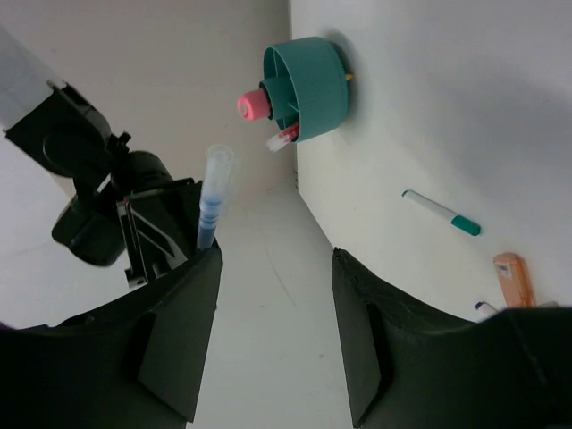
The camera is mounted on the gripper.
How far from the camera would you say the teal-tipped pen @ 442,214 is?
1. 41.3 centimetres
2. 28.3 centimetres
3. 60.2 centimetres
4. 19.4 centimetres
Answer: 1. 41.3 centimetres
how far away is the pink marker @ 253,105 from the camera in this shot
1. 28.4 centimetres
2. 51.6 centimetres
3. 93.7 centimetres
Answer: 2. 51.6 centimetres
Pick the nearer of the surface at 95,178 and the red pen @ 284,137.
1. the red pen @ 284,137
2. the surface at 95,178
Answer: 2. the surface at 95,178
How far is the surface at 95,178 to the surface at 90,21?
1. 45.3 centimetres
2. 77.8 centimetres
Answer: 1. 45.3 centimetres
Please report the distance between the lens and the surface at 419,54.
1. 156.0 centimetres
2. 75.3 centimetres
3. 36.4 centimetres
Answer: 3. 36.4 centimetres
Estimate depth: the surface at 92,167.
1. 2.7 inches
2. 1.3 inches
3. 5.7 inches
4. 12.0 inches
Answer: 4. 12.0 inches
